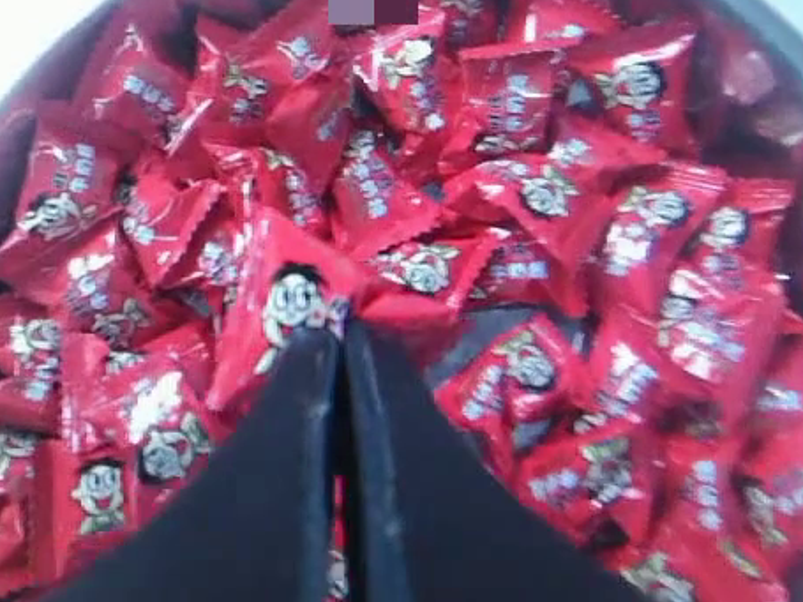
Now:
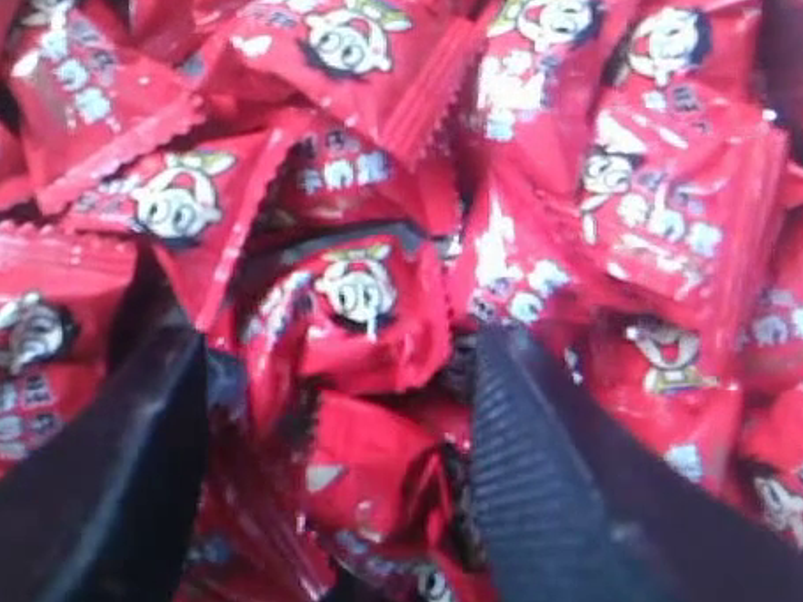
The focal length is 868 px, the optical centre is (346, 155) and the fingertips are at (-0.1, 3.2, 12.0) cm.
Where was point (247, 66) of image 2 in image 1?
[485, 199]
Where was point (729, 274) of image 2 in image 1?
[745, 372]
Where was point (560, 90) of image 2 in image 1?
[656, 253]
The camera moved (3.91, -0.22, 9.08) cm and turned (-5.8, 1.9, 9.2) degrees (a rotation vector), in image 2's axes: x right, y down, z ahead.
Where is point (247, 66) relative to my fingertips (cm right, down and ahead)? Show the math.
Same point in image 1: (485, 199)
Lens distortion: small
Without the rotation = (485, 199) rotated by (5.8, -1.9, -9.2) degrees = (454, 91)
Disparity in x = 454 - 247 = 207 px
Pixels from centre = 454 - 346 = 108 px
Depth = (focal length × move right - pixels from centre × move ahead) / disparity = (868 × 3.91 - 108 × 9.08) / 207 = (3393.88 - 980.64) / 207 = 2413.24 / 207 = 11.7 cm
Right of the camera = (x - centre x) × depth / focal length = (247 - 346) × 11.7 / 868 = -1.3 cm
Down from the camera = (y - centre y) × depth / focal length = (66 - 155) × 11.7 / 868 = -1.2 cm
Offset = (right, down, depth) - fingertips = (-1.3, -1.2, 11.7) - (-0.1, 3.2, 12.0) = (-1.2, -4.4, -0.3) cm
Would closing now pinch that exact spot? no
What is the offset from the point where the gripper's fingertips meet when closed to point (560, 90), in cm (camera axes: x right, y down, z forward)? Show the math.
Same point in image 1: (656, 253)
Lens distortion: small
Without the rotation = (656, 253) rotated by (5.8, -1.9, -9.2) degrees = (627, 117)
Disparity in x = 627 - 560 = 67 px
Pixels from centre = 627 - 346 = 281 px
Depth = (focal length × move right - pixels from centre × move ahead) / disparity = (868 × 3.91 - 281 × 9.08) / 67 = (3393.88 - 2551.48) / 67 = 842.4 / 67 = 12.6 cm
Right of the camera = (x - centre x) × depth / focal length = (560 - 346) × 12.6 / 868 = 3.1 cm
Down from the camera = (y - centre y) × depth / focal length = (90 - 155) × 12.6 / 868 = -0.9 cm
Offset = (right, down, depth) - fingertips = (3.1, -0.9, 12.6) - (-0.1, 3.2, 12.0) = (3.2, -4.1, 0.6) cm
Would closing now pinch that exact spot? no
